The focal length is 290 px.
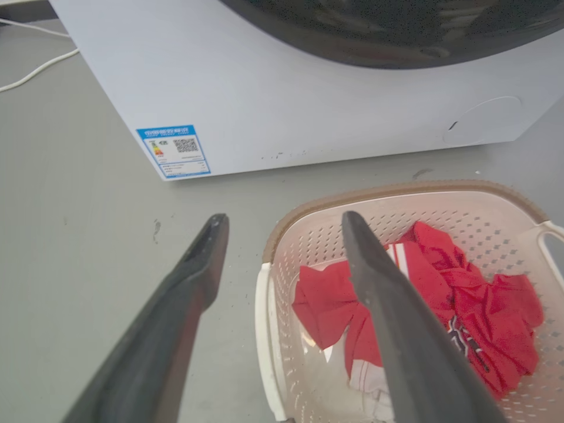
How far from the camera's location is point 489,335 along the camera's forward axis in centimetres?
28.8

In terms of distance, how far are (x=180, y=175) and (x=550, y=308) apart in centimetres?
51.0

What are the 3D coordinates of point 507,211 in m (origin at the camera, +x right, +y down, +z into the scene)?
(0.255, 0.000, 0.311)

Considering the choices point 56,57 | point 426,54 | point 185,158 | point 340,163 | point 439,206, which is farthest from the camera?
point 56,57

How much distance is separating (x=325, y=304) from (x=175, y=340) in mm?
335

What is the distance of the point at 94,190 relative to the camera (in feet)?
1.670

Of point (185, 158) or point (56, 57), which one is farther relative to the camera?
point (56, 57)

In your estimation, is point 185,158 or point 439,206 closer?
point 439,206

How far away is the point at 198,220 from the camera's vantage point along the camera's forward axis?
1.561 ft

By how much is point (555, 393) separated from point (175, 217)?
1.696ft

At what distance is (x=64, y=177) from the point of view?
524 mm

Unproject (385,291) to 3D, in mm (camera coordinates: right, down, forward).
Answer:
(25, 19, 69)

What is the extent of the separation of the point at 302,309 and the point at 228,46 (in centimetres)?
32.3

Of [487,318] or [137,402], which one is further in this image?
[487,318]

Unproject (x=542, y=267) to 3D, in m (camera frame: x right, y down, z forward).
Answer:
(0.282, 0.061, 0.293)

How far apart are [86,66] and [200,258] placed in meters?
0.810

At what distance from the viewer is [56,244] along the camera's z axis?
1.529ft

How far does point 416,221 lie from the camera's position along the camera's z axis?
36.6cm

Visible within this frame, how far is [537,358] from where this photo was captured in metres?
0.287

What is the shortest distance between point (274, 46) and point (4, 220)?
54.0 cm

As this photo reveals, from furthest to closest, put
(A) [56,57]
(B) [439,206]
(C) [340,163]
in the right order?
(A) [56,57]
(C) [340,163]
(B) [439,206]

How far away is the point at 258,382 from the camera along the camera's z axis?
0.373 meters

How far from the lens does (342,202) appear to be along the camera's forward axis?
310 mm
